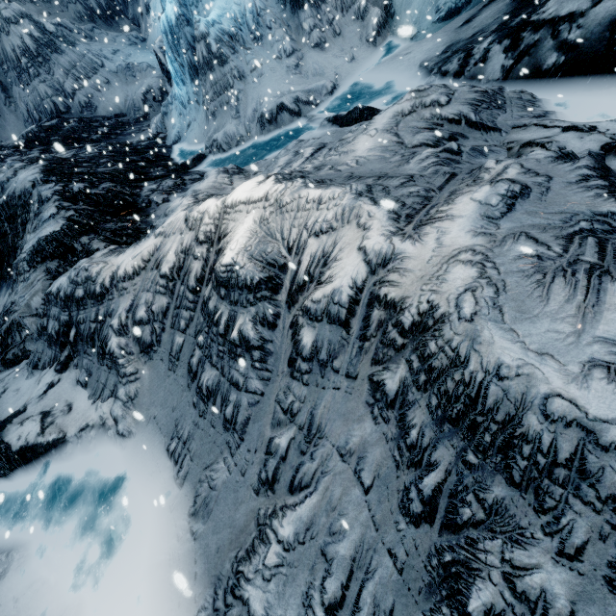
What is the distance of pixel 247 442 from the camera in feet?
11.3

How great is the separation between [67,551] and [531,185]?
290 inches

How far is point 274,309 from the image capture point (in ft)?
12.0

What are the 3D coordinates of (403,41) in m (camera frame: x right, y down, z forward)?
(3.00, -8.35, 9.66)

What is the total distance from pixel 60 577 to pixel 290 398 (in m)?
4.22

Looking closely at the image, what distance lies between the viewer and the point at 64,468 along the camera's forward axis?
526 cm

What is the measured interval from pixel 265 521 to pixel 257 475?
0.44m

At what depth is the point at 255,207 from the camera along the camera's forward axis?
4.25m

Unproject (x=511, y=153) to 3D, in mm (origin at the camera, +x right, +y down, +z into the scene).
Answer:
(2938, -2230, 4445)

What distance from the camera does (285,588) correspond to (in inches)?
100

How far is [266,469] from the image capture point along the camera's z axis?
3119 millimetres

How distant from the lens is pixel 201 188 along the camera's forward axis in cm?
725

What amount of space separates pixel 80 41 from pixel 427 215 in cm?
3090

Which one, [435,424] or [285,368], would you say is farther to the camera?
[285,368]

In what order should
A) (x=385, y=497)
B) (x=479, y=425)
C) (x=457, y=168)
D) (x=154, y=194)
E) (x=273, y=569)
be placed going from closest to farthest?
(x=479, y=425)
(x=385, y=497)
(x=273, y=569)
(x=457, y=168)
(x=154, y=194)

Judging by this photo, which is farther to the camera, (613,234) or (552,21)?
(552,21)

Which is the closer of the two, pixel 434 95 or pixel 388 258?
pixel 388 258

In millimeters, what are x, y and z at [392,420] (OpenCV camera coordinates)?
(668, 889, 2441)

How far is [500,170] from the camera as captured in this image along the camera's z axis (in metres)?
3.24

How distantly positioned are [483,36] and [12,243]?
44.3 ft

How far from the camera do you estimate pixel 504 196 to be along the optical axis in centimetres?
274

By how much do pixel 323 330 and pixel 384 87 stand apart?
869cm

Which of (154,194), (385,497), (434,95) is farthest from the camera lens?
(154,194)
